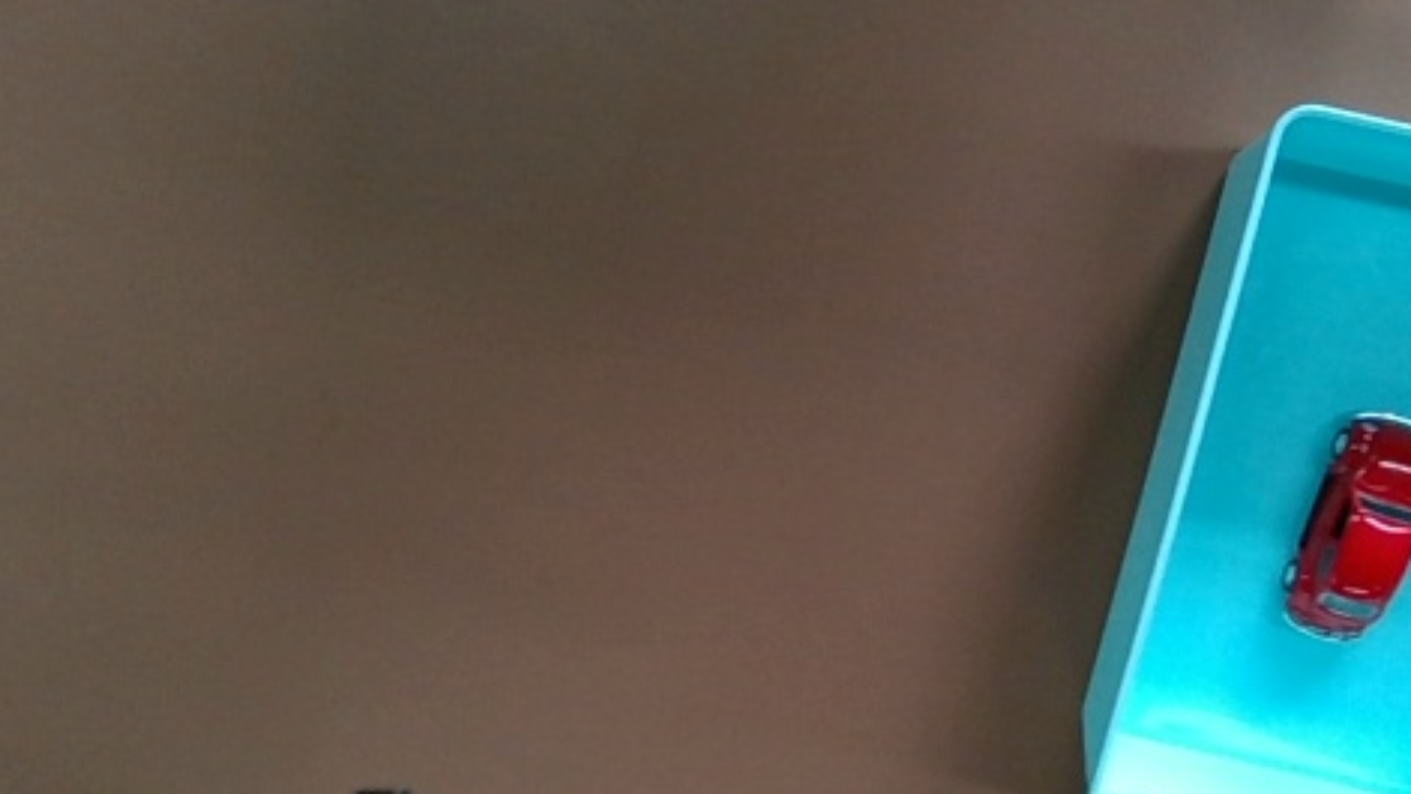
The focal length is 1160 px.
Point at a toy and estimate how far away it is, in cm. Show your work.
Pixel: (1364, 525)
Edge pixels: (1330, 633), (1401, 419)
Apparent size = sqrt((1401 - 1330)^2 + (633 - 419)^2) = 225 px
Real size ≈ 10.2 cm
Depth = focal length * real size / apparent size = 1160 * 10.2 / 225 = 52.6 cm
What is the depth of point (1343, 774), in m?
0.561
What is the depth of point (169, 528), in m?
0.565
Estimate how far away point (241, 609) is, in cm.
57.2
